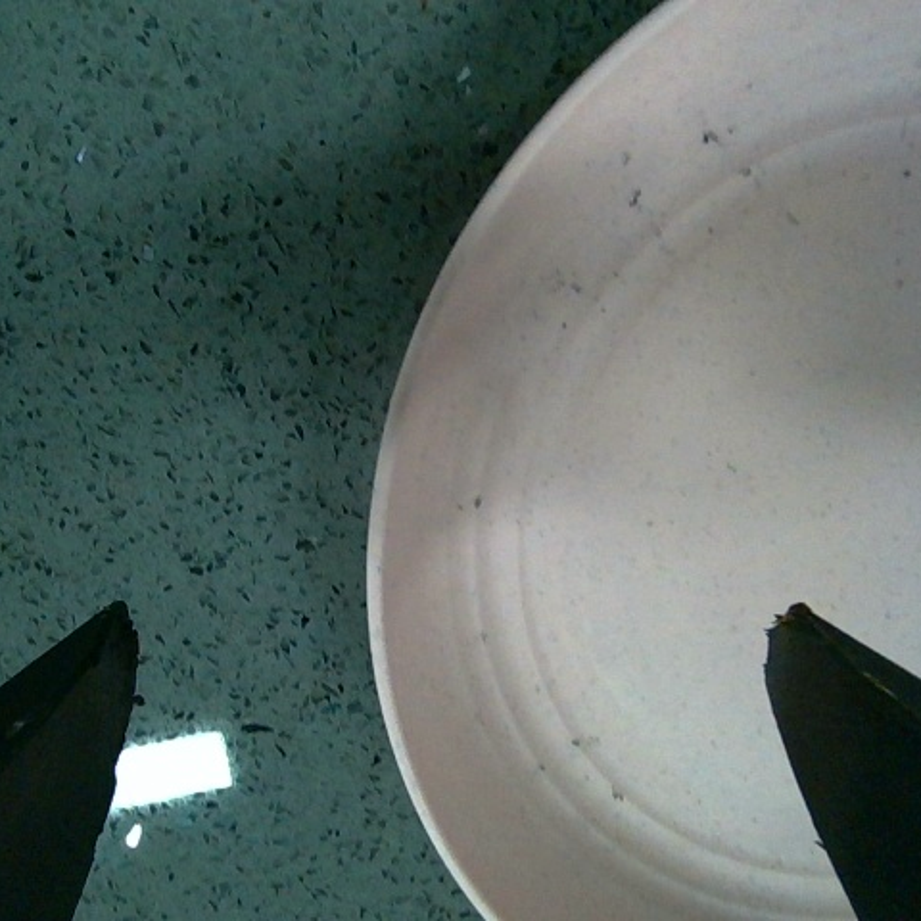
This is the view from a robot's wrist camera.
Query: How much must you move, and which ways, to put your fingers on the cream plate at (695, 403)?
A: 5.2 centimetres to the left / 0.7 centimetres up / 5.7 centimetres forward
B: 5.2 centimetres to the right / 0.7 centimetres up / 5.7 centimetres forward
Result: B
